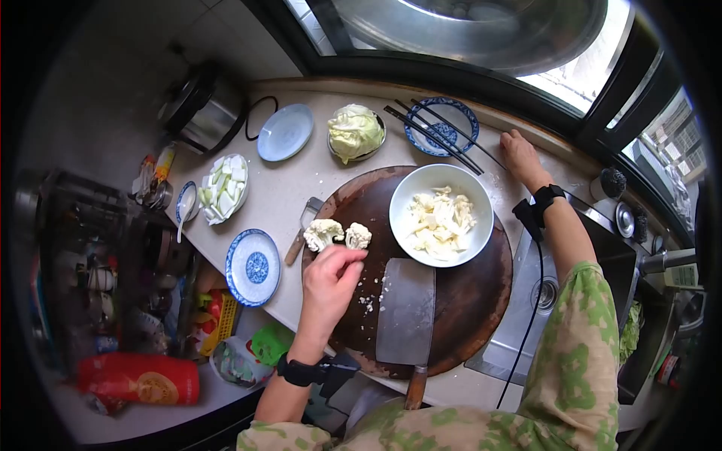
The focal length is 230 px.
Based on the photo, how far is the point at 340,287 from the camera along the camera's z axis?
0.893 feet

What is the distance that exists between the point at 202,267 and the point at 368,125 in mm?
1135

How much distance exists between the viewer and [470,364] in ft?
1.161

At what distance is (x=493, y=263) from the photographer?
1.120ft

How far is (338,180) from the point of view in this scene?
49.8 centimetres

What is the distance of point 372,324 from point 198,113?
31.25 inches

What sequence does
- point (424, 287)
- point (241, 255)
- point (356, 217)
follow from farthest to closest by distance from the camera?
1. point (241, 255)
2. point (356, 217)
3. point (424, 287)

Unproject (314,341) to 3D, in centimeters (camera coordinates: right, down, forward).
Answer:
(-5.4, 12.8, 24.8)

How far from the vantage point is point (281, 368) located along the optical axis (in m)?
0.245

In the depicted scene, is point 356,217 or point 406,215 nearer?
point 406,215

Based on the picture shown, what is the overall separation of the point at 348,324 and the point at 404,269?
141mm

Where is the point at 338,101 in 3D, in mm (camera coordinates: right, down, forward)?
(-60, -355, 545)

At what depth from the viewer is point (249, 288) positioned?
51.3cm

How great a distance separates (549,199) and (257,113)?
791 millimetres

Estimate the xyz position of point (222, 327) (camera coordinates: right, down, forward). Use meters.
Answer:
(-0.955, 0.656, 1.299)

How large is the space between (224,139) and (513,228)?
83.7 cm

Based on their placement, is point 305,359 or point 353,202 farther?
point 353,202

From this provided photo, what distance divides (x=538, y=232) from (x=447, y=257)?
0.564 feet

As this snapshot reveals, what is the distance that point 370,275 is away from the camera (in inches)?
15.57

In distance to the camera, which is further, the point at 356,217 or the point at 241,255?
the point at 241,255

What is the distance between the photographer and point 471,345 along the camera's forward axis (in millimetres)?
323

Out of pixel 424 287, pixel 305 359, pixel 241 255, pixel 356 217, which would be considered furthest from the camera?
pixel 241 255

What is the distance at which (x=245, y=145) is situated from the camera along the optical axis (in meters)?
0.617
